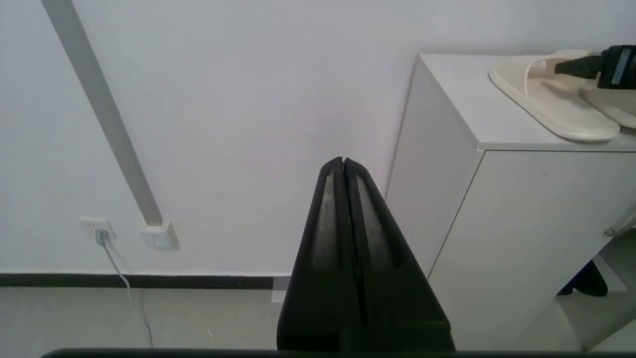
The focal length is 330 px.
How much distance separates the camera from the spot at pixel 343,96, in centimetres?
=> 67.0
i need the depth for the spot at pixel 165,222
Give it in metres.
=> 0.874
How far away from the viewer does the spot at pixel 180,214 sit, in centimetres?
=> 86.1
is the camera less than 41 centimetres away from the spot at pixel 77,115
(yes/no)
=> No
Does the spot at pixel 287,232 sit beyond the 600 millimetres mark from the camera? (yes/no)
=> Yes
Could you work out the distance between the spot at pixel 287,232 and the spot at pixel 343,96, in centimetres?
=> 42.9
